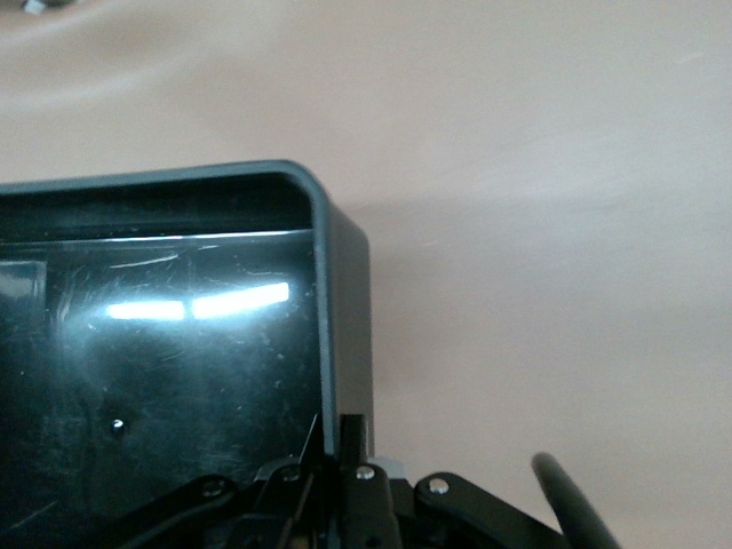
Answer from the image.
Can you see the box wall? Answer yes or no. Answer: yes
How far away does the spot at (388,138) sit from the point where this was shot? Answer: ~36.0 cm
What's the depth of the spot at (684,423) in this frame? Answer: ~34.7 cm
